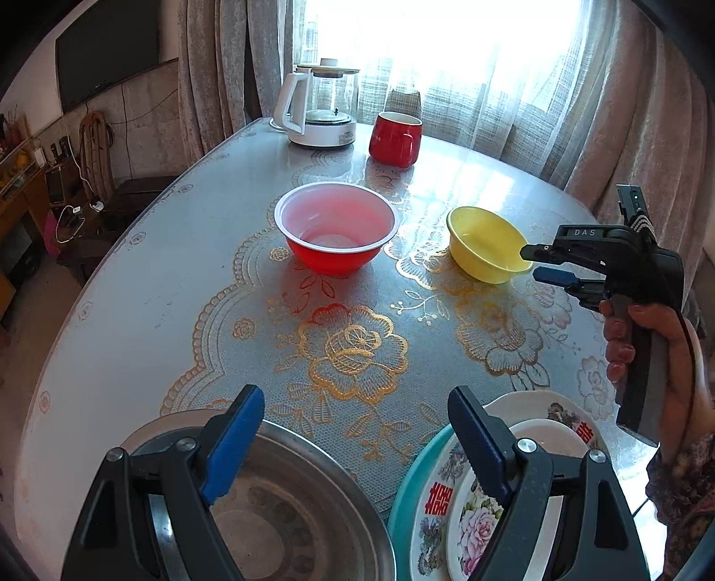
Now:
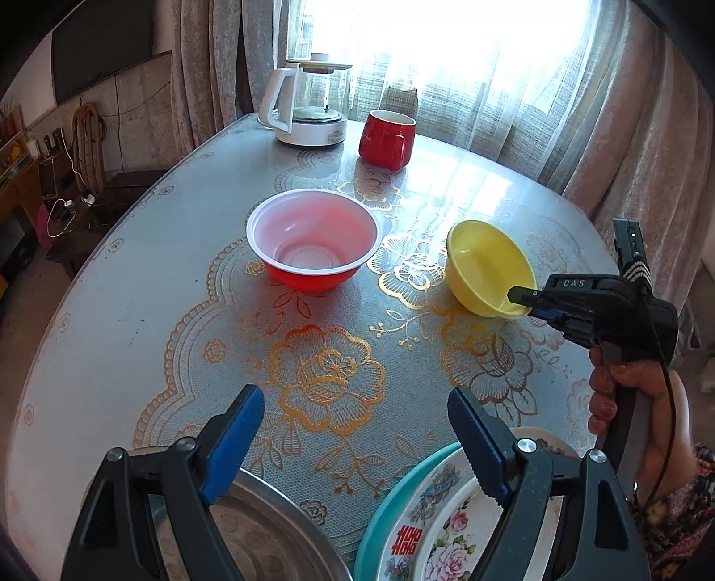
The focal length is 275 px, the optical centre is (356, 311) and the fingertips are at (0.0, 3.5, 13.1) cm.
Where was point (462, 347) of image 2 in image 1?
[476, 323]
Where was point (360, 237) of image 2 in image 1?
[378, 223]
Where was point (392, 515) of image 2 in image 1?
[422, 477]
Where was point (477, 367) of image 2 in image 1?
[491, 341]
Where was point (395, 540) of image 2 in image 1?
[428, 498]
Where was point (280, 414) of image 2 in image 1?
[309, 384]
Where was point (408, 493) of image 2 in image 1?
[433, 458]
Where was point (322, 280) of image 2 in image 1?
[348, 259]
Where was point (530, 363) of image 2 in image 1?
[540, 340]
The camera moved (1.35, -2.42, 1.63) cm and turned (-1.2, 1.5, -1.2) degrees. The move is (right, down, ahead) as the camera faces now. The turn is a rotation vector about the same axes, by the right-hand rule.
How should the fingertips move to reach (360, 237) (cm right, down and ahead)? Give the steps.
Match in image 1: (378, 223)
Lens distortion: too large to triangulate
Depth by eye ≈ 24.6 cm
Right of the camera ≈ 0.4 cm
Down from the camera ≈ -6.8 cm
Offset = (right, down, depth) − fingertips = (0.4, -6.8, 24.6) − (0.0, 3.5, 13.1) = (0.4, -10.3, 11.5) cm
Is that point where the fingertips would close? no
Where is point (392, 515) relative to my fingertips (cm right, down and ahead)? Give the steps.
Match in image 1: (422, 477)
Lens distortion: too large to triangulate
Depth by eye ≈ 13.7 cm
Right of the camera ≈ 2.3 cm
Down from the camera ≈ 12.8 cm
Offset = (right, down, depth) − fingertips = (2.3, 12.8, 13.7) − (0.0, 3.5, 13.1) = (2.3, 9.3, 0.6) cm
Is that point where the fingertips would close? no
